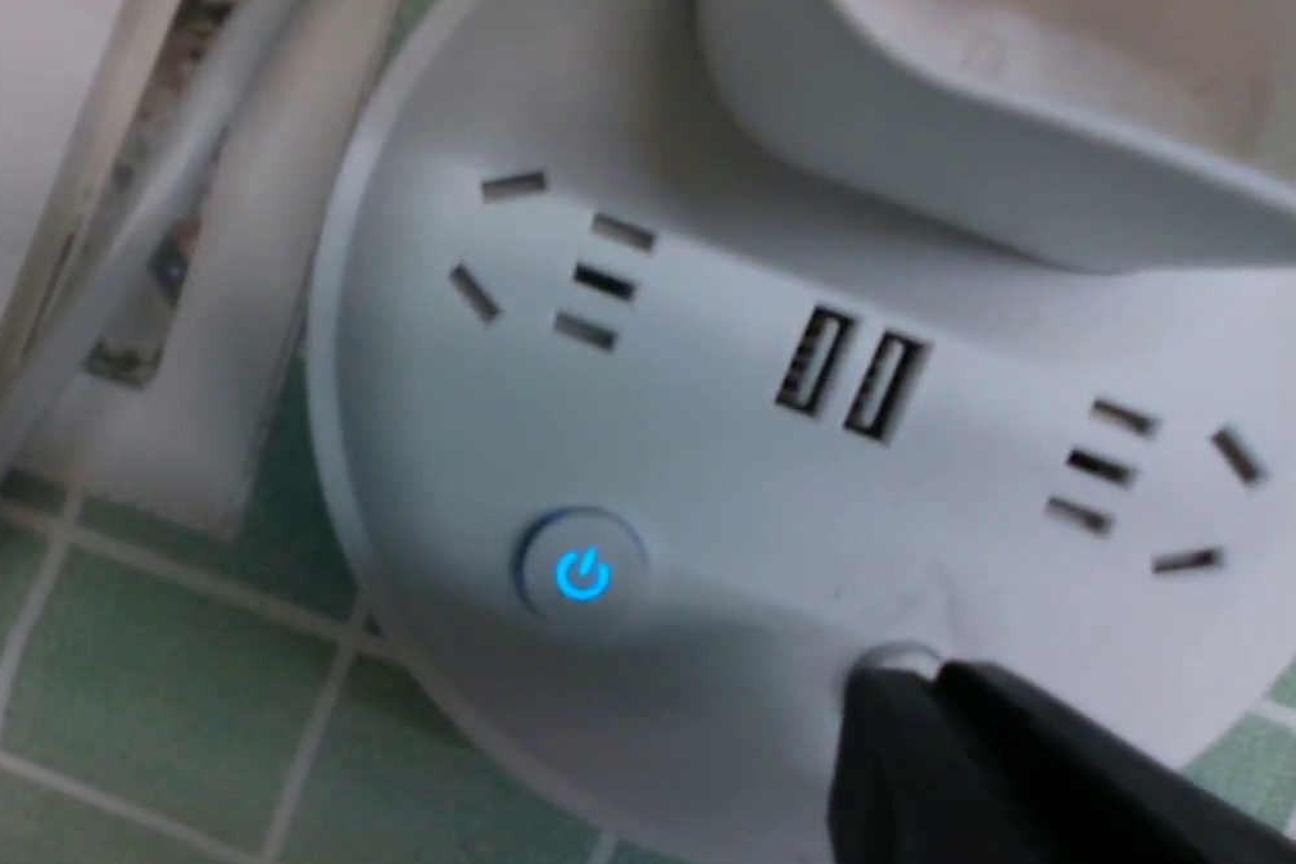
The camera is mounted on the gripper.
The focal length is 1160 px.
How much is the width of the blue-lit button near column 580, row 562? Measured across, the blue-lit button near column 580, row 562 comes to 0.016 m.
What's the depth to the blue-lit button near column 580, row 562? The distance from the camera to the blue-lit button near column 580, row 562 is 0.143 m.
